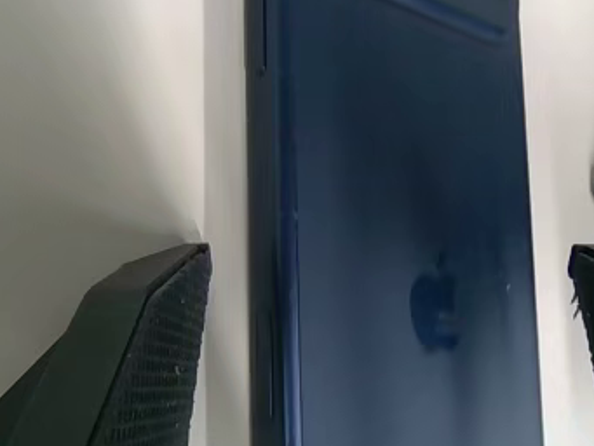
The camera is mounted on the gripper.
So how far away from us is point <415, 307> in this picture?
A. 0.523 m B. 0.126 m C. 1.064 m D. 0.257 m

B.

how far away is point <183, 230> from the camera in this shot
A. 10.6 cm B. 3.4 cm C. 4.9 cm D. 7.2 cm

A.

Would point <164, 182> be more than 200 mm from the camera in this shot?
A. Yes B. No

B.

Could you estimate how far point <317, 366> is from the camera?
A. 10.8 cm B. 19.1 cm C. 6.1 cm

A.

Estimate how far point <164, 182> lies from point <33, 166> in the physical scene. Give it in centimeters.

2.0 cm

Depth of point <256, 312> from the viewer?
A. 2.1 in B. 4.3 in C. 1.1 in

B.

